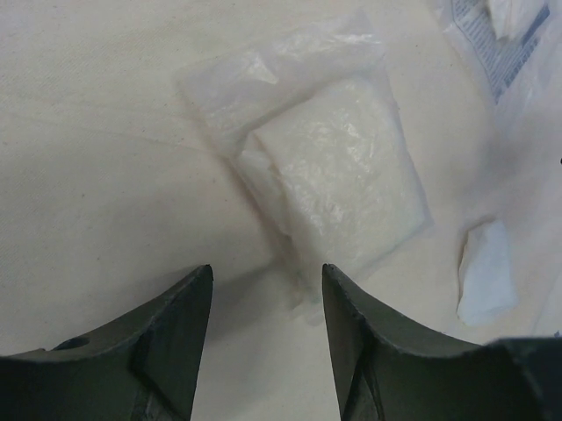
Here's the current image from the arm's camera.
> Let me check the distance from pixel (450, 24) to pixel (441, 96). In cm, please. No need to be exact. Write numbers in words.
Four centimetres
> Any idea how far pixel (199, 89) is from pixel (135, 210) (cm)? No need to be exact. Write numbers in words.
Five centimetres
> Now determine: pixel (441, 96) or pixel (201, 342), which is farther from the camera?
Pixel (441, 96)
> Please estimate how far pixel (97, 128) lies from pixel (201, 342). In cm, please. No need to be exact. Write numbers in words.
Nine centimetres
